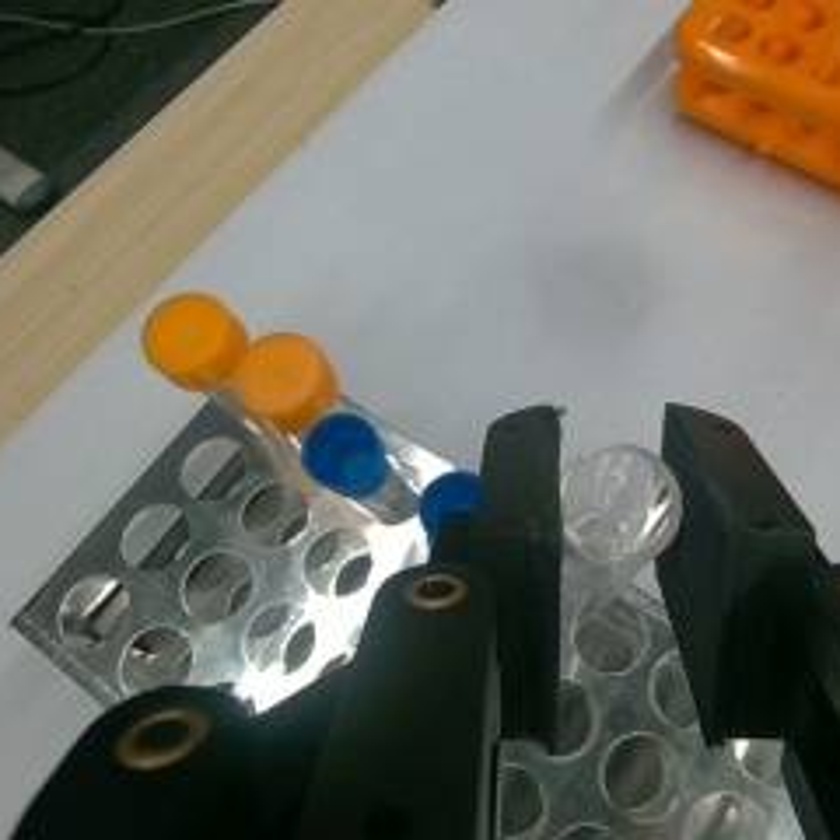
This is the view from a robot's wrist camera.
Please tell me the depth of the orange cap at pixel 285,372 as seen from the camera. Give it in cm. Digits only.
17
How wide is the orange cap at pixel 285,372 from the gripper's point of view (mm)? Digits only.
22
